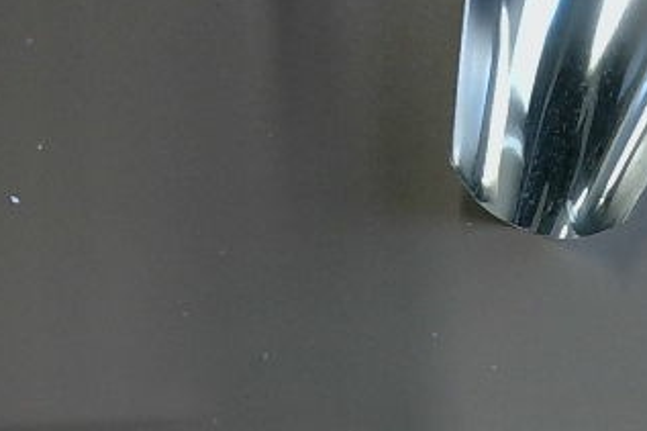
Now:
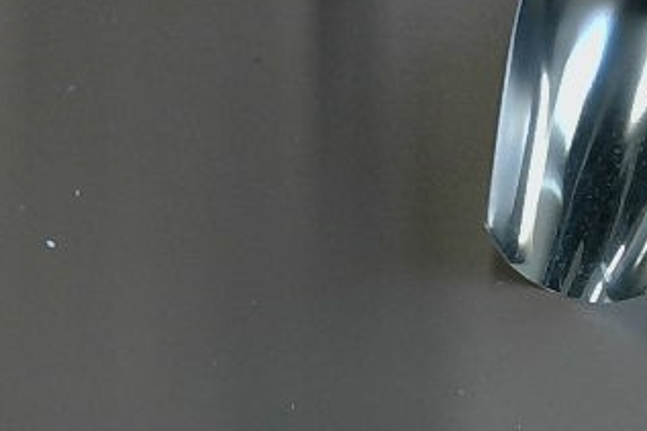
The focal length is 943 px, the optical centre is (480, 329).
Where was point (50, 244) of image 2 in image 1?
[14, 199]
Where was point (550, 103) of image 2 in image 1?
[511, 37]
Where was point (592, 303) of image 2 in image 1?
[562, 239]
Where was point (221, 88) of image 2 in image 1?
[180, 35]
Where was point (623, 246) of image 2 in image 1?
[591, 179]
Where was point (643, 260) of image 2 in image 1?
[611, 193]
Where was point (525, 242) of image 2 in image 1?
[492, 180]
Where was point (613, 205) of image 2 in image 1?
[580, 140]
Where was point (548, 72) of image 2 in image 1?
[507, 5]
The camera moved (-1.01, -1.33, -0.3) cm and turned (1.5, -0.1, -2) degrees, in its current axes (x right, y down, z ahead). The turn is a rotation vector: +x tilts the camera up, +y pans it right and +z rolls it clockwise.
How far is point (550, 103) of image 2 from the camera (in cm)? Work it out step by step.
Match in image 1: (511, 37)
Lens distortion: small
Without the rotation = (511, 37) rotated by (-1.5, 0.1, 2) degrees = (522, 65)
Shift in y = 65 - 103 = -38 px
Pixels from centre = 65 - 329 = -264 px
Depth = (focal length * move down - pixels from centre * move ahead) / shift = (943 * (-1.33) - (-264) * (-0.3)) / (-38) = (-1254.19 - 79.2) / (-38) = -1333.39 / (-38) = 35.1 cm
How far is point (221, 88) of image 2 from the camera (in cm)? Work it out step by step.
Match in image 1: (180, 35)
Lens distortion: small
Without the rotation = (180, 35) rotated by (-1.5, 0.1, 2) degrees = (194, 52)
Shift in y = 52 - 88 = -36 px
Pixels from centre = 52 - 329 = -277 px
Depth = (focal length * move down - pixels from centre * move ahead) / shift = (943 * (-1.33) - (-277) * (-0.3)) / (-36) = (-1254.19 - 83.1) / (-36) = -1337.29 / (-36) = 37.1 cm
